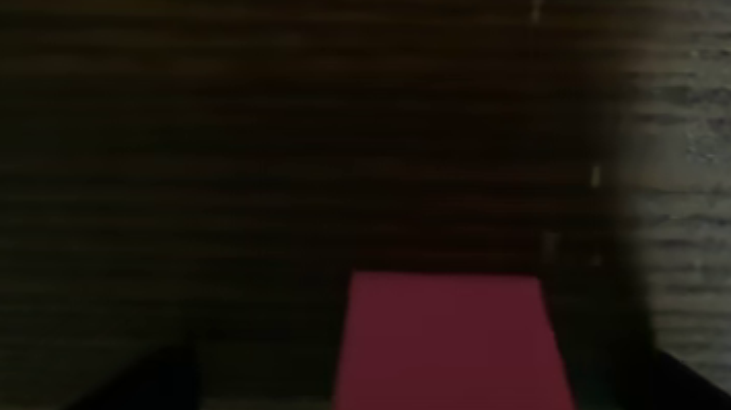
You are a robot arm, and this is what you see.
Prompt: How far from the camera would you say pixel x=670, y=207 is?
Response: It's about 86 mm away.

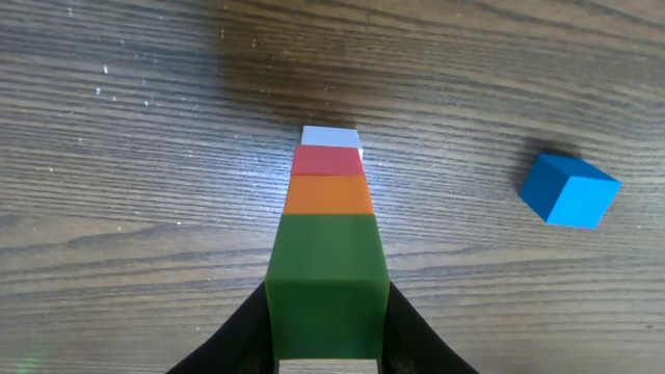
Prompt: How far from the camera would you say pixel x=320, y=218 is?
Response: It's about 93 mm away.

